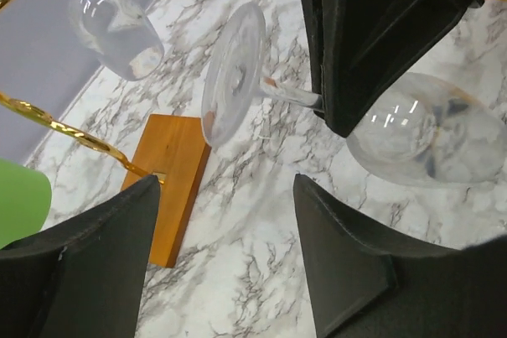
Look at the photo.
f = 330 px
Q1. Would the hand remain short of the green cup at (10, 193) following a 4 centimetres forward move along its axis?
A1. Yes.

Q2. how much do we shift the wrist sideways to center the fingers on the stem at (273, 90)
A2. Right by 2.2 centimetres.

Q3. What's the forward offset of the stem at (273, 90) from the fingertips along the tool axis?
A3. 4.0 centimetres.

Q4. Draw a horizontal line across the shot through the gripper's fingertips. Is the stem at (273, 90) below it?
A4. No.

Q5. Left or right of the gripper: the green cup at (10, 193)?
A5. Left.

